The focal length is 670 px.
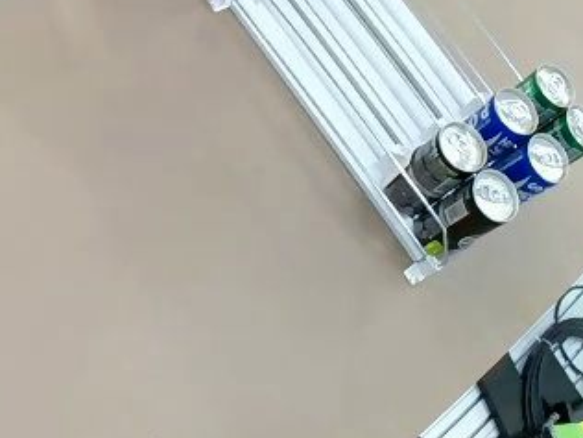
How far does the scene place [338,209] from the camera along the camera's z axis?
675 millimetres

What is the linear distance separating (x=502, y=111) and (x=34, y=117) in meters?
0.443

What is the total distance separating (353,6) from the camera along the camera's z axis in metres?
0.772

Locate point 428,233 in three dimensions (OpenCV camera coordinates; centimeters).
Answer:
(13.9, 1.5, 67.0)

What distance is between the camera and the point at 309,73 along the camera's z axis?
0.711 meters

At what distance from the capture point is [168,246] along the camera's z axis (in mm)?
600

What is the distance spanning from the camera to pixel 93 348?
54.7 centimetres

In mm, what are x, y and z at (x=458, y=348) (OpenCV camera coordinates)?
(174, 134, 673)

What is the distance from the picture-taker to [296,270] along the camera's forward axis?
637 mm

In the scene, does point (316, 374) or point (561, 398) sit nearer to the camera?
point (316, 374)

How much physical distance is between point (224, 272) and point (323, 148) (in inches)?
6.89

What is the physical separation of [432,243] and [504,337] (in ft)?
0.451

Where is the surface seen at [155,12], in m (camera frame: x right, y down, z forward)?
(-0.144, -0.219, 0.677)

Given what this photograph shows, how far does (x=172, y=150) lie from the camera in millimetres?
632

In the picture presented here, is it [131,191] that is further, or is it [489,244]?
[489,244]

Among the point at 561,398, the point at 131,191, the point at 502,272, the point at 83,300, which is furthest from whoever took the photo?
the point at 561,398

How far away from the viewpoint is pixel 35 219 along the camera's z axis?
0.565 meters

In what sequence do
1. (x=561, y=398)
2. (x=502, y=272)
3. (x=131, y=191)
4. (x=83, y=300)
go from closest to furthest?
1. (x=83, y=300)
2. (x=131, y=191)
3. (x=502, y=272)
4. (x=561, y=398)

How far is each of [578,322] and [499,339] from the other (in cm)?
30.3

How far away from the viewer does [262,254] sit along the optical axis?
2.068 feet

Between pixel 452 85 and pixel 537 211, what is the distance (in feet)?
0.603

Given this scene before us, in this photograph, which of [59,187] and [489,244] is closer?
[59,187]

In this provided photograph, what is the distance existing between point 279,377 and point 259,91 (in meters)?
0.293
